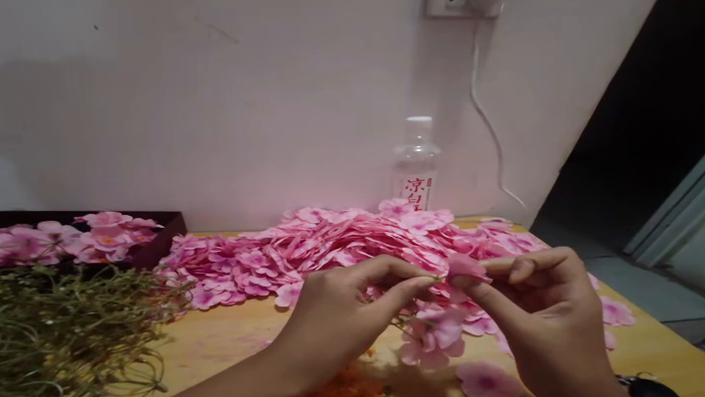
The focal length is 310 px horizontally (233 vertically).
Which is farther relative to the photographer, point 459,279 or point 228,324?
point 228,324

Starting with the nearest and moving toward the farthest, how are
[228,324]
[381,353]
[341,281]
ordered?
[341,281] → [381,353] → [228,324]

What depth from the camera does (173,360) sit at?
10.19 inches

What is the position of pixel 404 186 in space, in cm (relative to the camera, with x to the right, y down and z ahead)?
(7.1, -1.9, 44.3)

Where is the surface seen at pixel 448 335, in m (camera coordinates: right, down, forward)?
(0.065, 0.121, 0.193)

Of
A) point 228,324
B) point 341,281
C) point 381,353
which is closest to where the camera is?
point 341,281

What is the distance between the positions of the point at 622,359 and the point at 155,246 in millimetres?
533

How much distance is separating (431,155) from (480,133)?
0.115 metres

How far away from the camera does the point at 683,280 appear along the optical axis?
1221 mm

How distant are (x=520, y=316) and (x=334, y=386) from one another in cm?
17.0

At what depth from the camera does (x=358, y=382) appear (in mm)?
235

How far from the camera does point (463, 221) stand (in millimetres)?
549

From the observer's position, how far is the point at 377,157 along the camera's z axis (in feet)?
1.620

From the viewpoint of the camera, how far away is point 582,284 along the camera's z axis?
0.560 ft

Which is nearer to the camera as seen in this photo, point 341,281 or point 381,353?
point 341,281

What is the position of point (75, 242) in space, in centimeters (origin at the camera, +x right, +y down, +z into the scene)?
(-36.8, 7.8, 40.7)

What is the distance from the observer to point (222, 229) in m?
0.516

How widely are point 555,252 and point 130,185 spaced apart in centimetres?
54.2

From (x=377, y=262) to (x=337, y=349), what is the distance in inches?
2.82

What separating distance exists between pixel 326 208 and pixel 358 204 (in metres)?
0.052

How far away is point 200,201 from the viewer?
19.71 inches

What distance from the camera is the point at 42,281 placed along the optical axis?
30.2 cm

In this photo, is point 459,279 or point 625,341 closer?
point 459,279
